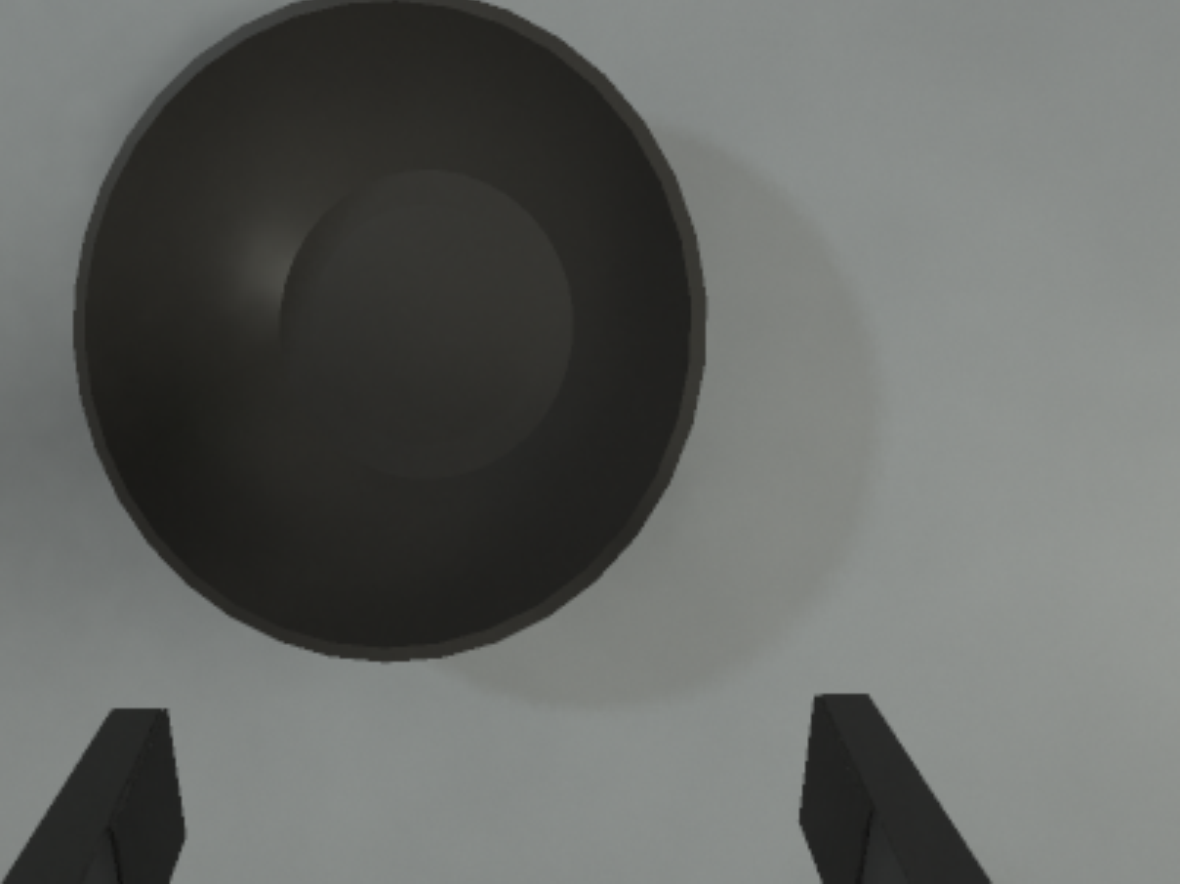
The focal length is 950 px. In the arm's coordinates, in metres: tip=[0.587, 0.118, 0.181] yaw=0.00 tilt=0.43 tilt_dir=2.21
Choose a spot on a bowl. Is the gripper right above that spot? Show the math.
Bowl: at (390, 323)
Going straight down, the gripper lands at: (615, 554)
Error right in the picture ≈ -0.055 m
Error up in the picture ≈ 0.055 m
Picture right, in the arm's axes = (cos(yaw), sin(yaw)) = (cos(0.00), sin(0.00)) = (1.000, 0.000)
Picture up, in the arm's axes = (-sin(yaw), cos(yaw)) = (0.000, 1.000)
Move = error right * picture right + error up * picture up = -0.055 * (1.000, 0.000) + 0.055 * (0.000, 1.000) = (-0.055, 0.055) m
Goal = tip + move = (0.587, 0.118) + (-0.055, 0.055) = (0.532, 0.173) m
Distance to move = sqrt((-0.055)^2 + 0.055^2) = 0.078 m
Lined up (within 0.02 m)? 0.078 >= 0.02, so no
